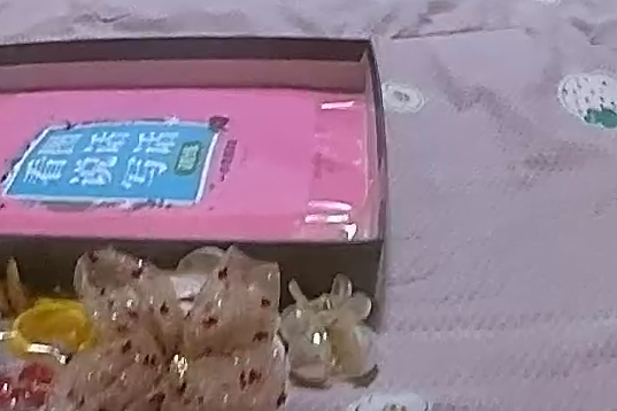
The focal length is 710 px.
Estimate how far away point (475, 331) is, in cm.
30.5
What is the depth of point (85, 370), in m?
0.243
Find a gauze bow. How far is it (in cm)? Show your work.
Location: (207, 367)
Endpoints: (95, 341), (286, 360)
Size in the image = √((286 − 95)² + (360 − 341)²) = 192 px
Physical size ≈ 7.0 cm
Depth = focal length × physical size / size in the image = 710 × 7.0 / 192 = 25.9 cm
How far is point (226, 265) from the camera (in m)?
0.279
